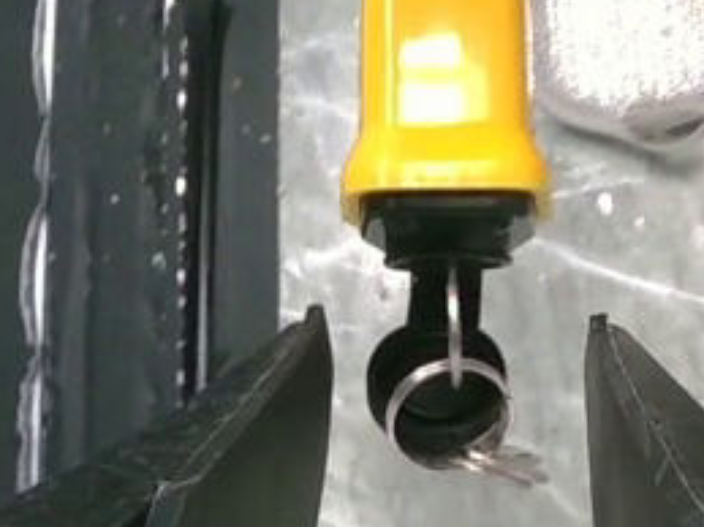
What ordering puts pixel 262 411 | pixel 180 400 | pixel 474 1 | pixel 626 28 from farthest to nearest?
pixel 180 400 > pixel 626 28 > pixel 474 1 > pixel 262 411

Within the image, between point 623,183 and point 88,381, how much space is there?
232 mm

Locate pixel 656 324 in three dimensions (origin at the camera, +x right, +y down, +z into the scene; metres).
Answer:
(0.115, 0.023, 0.396)

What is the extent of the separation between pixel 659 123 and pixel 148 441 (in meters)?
0.330

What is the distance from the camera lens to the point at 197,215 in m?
0.461

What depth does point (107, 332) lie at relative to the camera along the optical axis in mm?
458

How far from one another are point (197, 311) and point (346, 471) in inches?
3.65

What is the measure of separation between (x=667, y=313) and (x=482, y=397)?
256 mm

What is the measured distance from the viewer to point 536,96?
0.413 meters

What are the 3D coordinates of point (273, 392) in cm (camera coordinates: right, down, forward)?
(-0.8, 1.4, 11.7)

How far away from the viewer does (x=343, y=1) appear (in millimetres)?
455

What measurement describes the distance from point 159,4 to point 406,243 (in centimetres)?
36.3

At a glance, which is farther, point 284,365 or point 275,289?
point 275,289

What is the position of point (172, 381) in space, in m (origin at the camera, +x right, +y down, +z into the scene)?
(-0.071, 0.047, 0.448)

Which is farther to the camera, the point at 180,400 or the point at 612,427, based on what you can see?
the point at 180,400

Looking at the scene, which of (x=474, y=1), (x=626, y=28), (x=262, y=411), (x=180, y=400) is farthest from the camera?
(x=180, y=400)

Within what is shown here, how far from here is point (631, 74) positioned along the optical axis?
39.8 centimetres

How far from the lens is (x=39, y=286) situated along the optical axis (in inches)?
18.44

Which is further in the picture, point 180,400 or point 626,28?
point 180,400

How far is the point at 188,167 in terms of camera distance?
0.463 metres

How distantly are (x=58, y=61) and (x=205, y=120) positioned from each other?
7.3 cm

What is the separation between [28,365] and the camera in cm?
46.3

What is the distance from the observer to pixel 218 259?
0.457 meters
